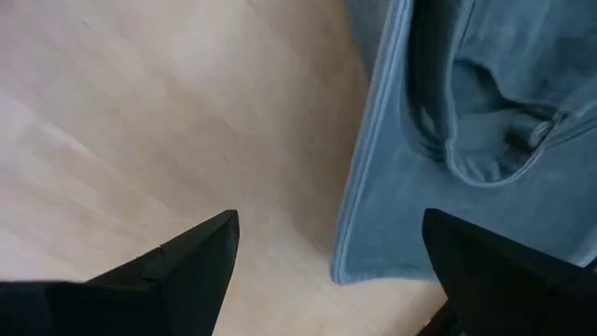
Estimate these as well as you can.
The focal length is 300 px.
Operator: Would you say the cloth at (479, 121) is less than 10 inches from the gripper's fingertips?
Robot: yes
